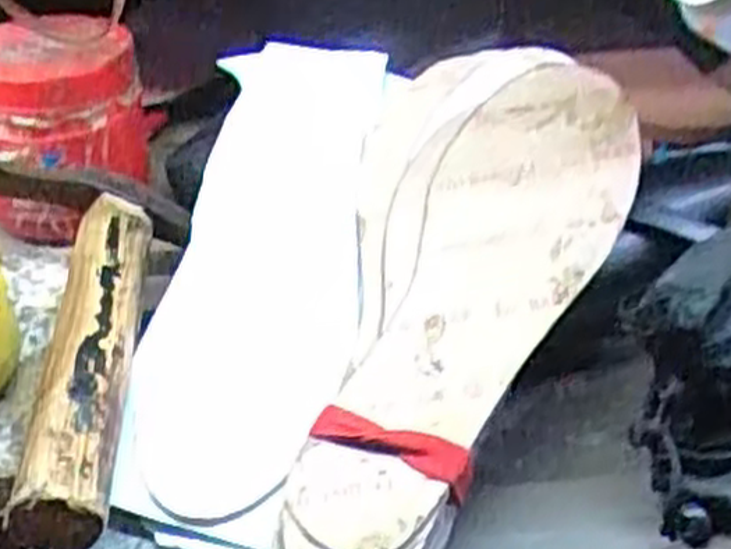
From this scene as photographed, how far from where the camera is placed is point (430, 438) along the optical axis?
0.41 meters

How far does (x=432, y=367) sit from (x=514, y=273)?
5.4 centimetres

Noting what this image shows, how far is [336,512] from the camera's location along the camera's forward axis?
1.310ft

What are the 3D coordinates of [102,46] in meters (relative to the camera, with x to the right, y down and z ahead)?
(-0.140, -0.121, 0.577)

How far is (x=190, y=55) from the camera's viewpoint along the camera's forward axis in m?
0.65

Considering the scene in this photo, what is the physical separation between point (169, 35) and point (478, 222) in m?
0.26

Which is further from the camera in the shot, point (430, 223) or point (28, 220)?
point (28, 220)

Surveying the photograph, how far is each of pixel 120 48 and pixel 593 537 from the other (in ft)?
1.11

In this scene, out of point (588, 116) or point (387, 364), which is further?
point (588, 116)

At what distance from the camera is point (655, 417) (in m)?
0.42

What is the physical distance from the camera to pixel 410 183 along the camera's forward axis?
19.00 inches

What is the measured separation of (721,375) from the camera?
0.42 metres

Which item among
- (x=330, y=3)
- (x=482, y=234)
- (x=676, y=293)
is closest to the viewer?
(x=676, y=293)

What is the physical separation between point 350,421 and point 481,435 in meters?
0.05

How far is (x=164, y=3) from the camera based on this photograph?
0.60m

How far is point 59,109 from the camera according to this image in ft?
1.80

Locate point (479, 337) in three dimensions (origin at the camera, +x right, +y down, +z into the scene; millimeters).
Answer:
(45, 25, 438)

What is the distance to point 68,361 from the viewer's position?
42.7cm

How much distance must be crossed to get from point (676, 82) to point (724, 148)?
3.55 inches

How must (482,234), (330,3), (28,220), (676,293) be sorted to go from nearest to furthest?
(676,293) < (482,234) < (28,220) < (330,3)

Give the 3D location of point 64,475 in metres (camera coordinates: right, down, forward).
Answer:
(-0.107, 0.071, 0.381)

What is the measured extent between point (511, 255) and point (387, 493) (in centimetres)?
11.6

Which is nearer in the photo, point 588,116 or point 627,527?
point 627,527
